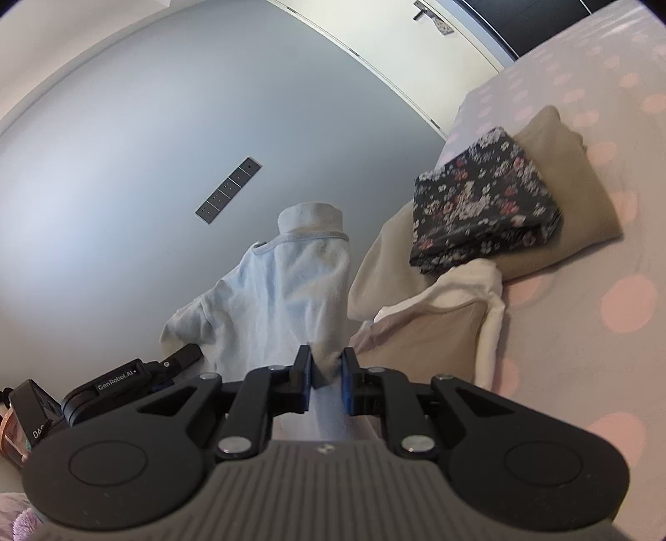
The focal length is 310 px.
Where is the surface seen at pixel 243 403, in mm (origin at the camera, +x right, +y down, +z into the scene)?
(-22, 32, 73)

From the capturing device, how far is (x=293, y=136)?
1.730m

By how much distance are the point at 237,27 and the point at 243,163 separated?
1.330m

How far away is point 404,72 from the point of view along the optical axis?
2.136 metres

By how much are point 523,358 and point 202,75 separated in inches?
83.17

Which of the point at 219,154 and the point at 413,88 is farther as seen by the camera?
the point at 413,88

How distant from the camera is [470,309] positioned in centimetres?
36.8

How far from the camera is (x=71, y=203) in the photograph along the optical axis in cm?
111.0

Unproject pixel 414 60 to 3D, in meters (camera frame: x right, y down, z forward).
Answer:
(0.696, -1.795, 2.001)

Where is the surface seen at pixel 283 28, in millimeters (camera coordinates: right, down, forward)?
(-375, -2057, 1903)

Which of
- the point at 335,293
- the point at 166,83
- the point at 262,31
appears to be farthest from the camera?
the point at 262,31

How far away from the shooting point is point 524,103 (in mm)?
693

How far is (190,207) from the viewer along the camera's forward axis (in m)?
1.394

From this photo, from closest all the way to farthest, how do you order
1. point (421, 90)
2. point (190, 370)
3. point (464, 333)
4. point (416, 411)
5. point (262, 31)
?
1. point (416, 411)
2. point (190, 370)
3. point (464, 333)
4. point (262, 31)
5. point (421, 90)

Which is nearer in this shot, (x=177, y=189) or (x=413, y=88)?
(x=177, y=189)

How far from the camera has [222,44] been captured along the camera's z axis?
63.94 inches

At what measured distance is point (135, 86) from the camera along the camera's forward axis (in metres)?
1.319

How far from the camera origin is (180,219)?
1.365 metres

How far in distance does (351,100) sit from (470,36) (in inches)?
43.01

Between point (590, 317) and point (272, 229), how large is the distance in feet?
4.830

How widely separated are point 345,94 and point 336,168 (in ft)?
2.358

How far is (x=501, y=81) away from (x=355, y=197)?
110.5 centimetres

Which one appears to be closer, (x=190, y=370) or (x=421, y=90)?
(x=190, y=370)
